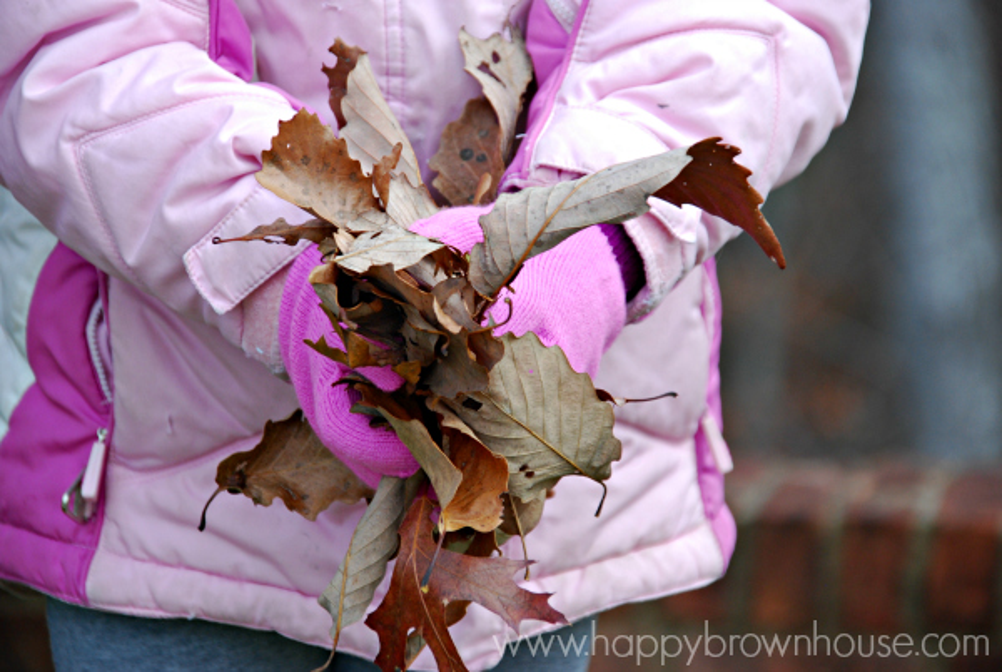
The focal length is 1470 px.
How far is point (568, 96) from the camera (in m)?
0.70
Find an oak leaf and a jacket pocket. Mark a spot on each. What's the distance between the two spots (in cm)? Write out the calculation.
Oak leaf: pixel (610, 206), depth ≈ 58.3 cm
Jacket pocket: pixel (99, 448), depth ≈ 74.8 cm
Gap across the image ≈ 27.0 cm
Depth gap = 74.8 - 58.3 = 16.5 cm
Distance = √(gap across the image² + depth gap²) = √(27.0² + 16.5²) = 31.6 cm
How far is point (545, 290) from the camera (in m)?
0.62
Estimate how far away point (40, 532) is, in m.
0.76
